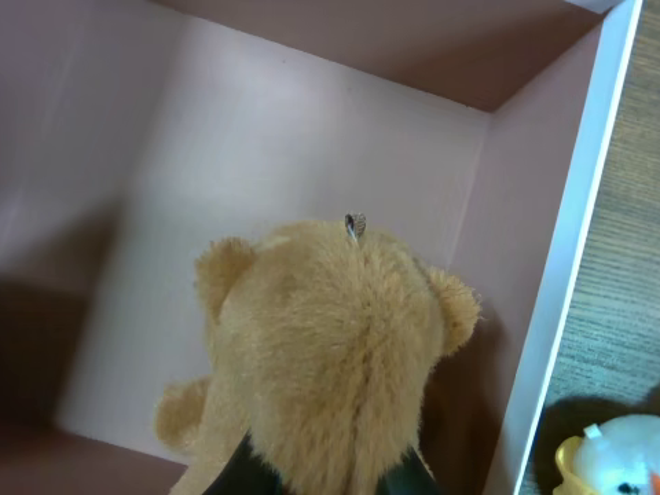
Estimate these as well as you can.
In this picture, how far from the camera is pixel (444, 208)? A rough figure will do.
0.20 m
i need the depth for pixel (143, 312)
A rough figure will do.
0.19 m
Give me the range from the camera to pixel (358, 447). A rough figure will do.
0.07 m
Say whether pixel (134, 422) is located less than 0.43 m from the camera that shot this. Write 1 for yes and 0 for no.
1
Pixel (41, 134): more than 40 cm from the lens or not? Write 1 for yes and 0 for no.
0
